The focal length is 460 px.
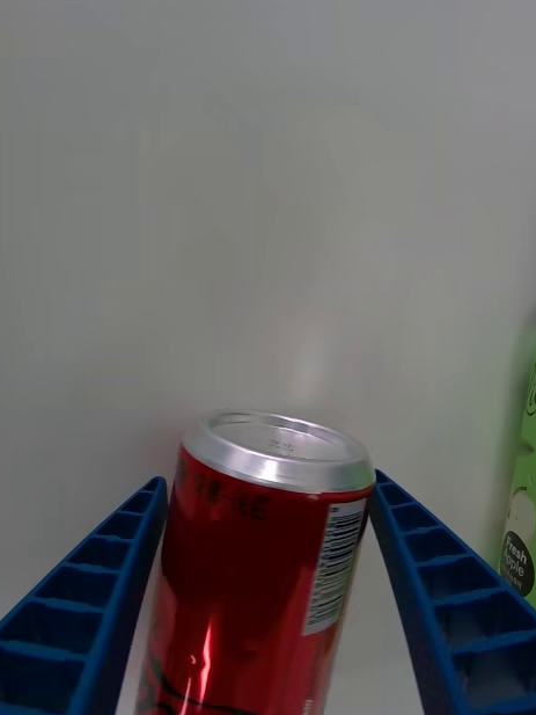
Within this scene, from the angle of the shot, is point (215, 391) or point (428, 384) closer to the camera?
point (215, 391)

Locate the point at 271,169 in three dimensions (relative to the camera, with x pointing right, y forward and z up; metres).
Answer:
(0.001, 0.141, 0.059)

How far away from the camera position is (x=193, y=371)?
14.3 cm

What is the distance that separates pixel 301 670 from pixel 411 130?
164 mm

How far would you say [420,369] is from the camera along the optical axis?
164 mm

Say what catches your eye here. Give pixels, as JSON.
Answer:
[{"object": "shiny red can", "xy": [263, 563]}]

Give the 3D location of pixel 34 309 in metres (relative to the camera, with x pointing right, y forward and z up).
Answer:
(-0.067, 0.128, 0.014)

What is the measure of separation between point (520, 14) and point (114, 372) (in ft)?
0.603

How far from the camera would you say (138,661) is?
0.152 metres

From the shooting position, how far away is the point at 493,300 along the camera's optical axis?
0.552 feet

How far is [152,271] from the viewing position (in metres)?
0.136

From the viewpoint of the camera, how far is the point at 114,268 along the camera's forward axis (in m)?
0.133

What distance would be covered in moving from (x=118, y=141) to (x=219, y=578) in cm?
12.0

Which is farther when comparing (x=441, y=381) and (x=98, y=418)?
(x=441, y=381)

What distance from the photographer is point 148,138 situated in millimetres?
131

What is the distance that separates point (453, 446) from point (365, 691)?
10.2 cm

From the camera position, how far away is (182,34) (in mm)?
129
